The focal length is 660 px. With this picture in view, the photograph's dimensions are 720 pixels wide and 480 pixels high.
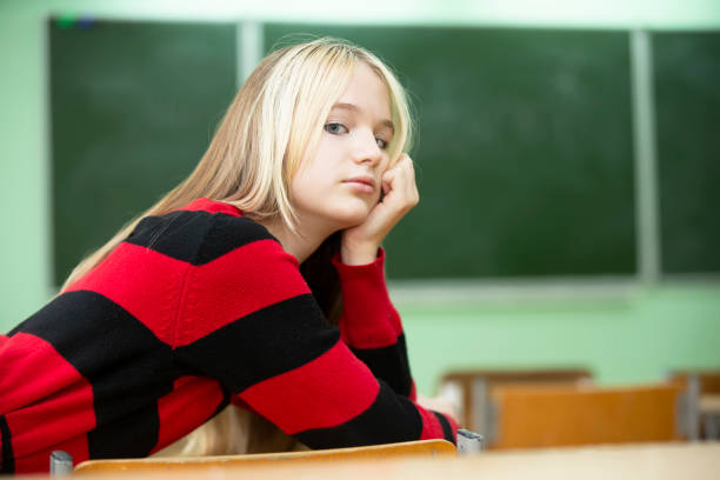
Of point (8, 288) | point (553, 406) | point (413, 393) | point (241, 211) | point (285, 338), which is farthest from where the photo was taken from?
point (8, 288)

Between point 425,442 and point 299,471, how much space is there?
0.42 m

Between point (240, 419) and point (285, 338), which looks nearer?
point (285, 338)

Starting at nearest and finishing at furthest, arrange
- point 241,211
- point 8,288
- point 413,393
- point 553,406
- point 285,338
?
point 285,338 < point 241,211 < point 413,393 < point 553,406 < point 8,288

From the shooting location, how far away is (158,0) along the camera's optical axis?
3.42 m

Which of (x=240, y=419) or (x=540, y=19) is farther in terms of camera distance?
(x=540, y=19)

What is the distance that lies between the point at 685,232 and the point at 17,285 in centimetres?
363

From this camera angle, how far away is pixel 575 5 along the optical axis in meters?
3.73

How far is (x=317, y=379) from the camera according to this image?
0.93m

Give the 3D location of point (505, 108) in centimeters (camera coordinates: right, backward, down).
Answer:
(81, -368, -73)

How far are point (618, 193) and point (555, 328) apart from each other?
2.77 ft

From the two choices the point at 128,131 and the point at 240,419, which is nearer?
the point at 240,419

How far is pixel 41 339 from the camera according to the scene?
90cm

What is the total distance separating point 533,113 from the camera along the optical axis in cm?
370

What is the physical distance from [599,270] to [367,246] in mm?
2771

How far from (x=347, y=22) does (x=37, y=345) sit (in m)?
2.98

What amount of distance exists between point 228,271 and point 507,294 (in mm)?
2931

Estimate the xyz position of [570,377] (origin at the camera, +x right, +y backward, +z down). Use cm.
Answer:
(96, -304, 63)

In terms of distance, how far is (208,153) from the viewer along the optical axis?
4.12 feet

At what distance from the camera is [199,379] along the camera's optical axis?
1.01m

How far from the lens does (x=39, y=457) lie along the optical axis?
3.02 feet

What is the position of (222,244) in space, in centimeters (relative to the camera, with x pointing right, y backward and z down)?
(-19, -93, 1)

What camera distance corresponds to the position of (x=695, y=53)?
12.5ft
